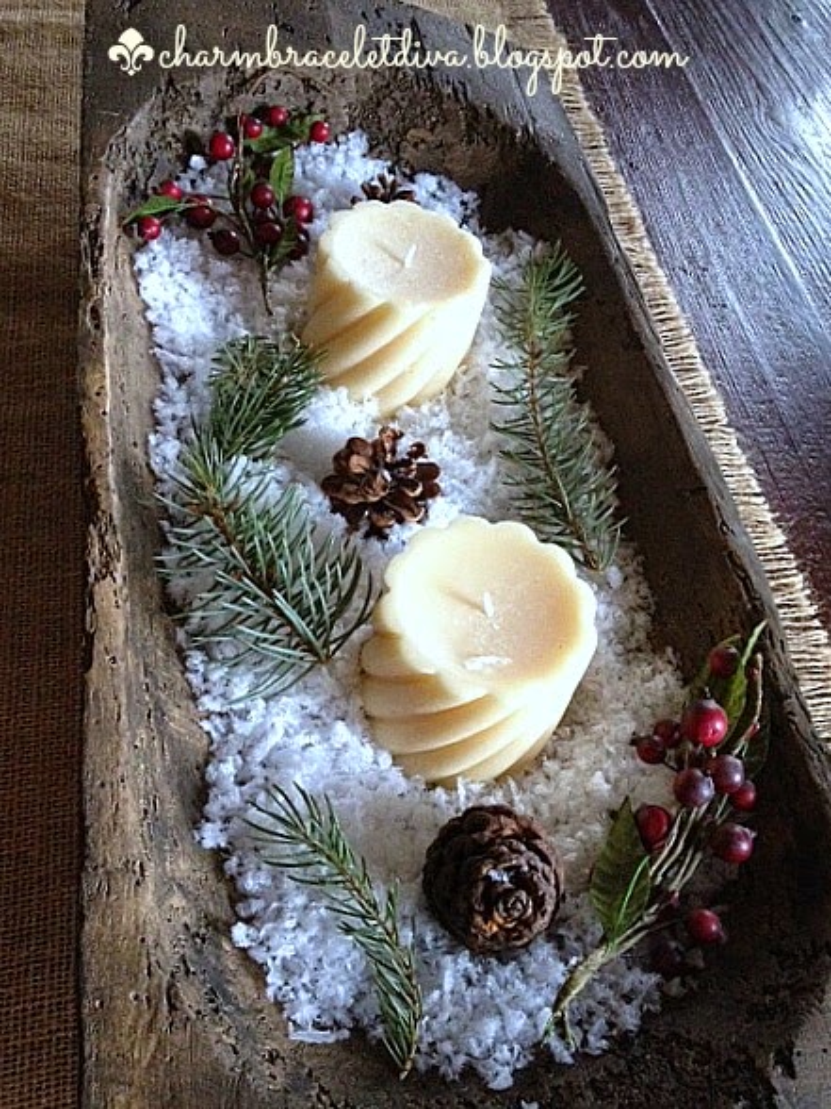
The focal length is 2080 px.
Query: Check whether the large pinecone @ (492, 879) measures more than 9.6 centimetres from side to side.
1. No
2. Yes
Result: 1.
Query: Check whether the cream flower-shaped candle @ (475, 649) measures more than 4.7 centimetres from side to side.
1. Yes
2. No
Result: 1.
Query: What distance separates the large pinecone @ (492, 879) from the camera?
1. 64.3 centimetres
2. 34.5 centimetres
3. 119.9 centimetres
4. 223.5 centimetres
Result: 1.
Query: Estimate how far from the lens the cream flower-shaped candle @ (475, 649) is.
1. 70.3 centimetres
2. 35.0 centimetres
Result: 1.
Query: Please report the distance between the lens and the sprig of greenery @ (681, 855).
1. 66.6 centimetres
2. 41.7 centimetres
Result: 1.
